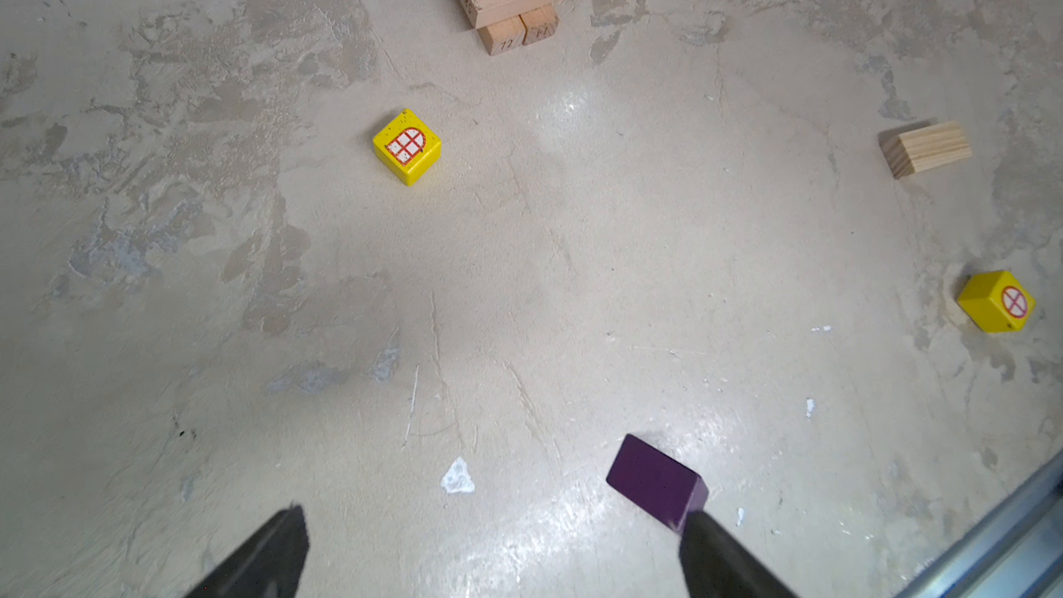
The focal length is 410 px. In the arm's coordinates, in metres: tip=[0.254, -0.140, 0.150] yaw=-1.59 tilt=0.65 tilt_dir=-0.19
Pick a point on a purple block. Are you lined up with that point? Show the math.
Purple block: at (650, 478)
Going straight down, the gripper lands at: (456, 399)
Offset right in the image ≈ 0.105 m
Offset up in the image ≈ -0.039 m
Image right, in the arm's axes = (cos(yaw), sin(yaw)) = (cos(-1.59), sin(-1.59)) = (-0.019, -1.000)
Image up, in the arm's axes = (-sin(yaw), cos(yaw)) = (1.000, -0.019)
Move = offset right * image right + offset up * image up = 0.105 * (-0.019, -1.000) + (-0.039) * (1.000, -0.019) = (-0.041, -0.104) m
Target = tip + move = (0.254, -0.140) + (-0.041, -0.104) = (0.213, -0.244) m
Distance to move = sqrt((-0.041)^2 + (-0.104)^2) = 0.112 m
Lined up (within 0.02 m)? 0.112 >= 0.02, so no
